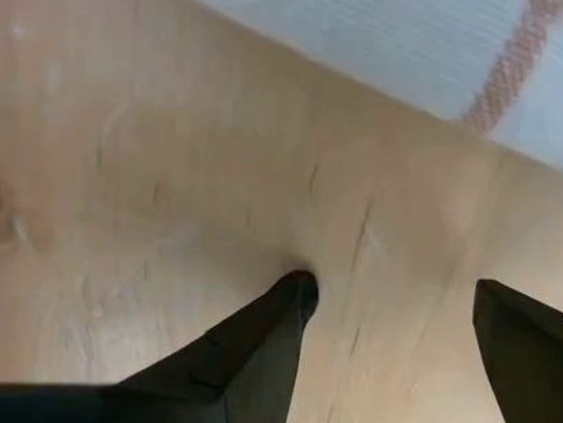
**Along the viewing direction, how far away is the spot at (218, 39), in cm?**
8.4 centimetres

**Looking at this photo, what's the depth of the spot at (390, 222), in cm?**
10.3 centimetres

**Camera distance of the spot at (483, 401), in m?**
0.132 metres

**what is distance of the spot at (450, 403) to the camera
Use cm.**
13.1 centimetres

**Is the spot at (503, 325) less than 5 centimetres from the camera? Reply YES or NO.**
NO

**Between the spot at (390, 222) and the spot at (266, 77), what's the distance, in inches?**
1.7 inches

